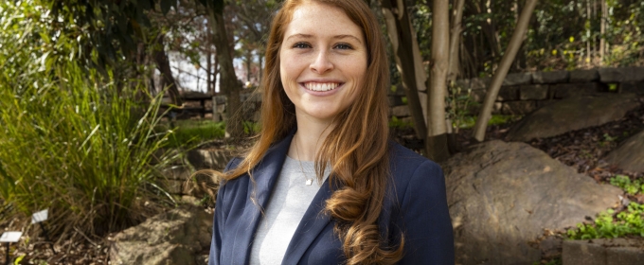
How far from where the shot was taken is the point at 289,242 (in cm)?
135

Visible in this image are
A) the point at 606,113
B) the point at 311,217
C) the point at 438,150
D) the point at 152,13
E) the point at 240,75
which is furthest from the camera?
the point at 240,75

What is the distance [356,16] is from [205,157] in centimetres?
387

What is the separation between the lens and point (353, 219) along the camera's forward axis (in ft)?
4.25

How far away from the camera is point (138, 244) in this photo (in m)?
3.56

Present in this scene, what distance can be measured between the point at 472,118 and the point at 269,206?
597 centimetres

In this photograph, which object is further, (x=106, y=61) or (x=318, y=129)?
(x=106, y=61)

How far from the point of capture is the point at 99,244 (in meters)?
3.79

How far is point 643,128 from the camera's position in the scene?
4.88 m

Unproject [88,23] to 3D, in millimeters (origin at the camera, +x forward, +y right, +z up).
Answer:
(3812, -1593, 746)

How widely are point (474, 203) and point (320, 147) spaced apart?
2.58 m

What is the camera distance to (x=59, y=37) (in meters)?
3.95

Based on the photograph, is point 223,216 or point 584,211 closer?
point 223,216

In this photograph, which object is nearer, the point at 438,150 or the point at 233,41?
the point at 438,150

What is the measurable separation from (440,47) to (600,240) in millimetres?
1787

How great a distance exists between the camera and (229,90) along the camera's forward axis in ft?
18.5

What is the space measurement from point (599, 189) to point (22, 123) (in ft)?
13.0

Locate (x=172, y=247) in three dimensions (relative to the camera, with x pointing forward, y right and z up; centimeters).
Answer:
(357, -95, -74)

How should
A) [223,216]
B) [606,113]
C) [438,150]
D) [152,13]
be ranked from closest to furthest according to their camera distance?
1. [223,216]
2. [438,150]
3. [606,113]
4. [152,13]

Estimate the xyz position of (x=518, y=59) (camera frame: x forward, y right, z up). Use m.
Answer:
(8.30, 2.92, 1.09)

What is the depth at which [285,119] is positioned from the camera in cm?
164

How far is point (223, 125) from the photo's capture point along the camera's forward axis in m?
7.14

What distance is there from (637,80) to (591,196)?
3157mm
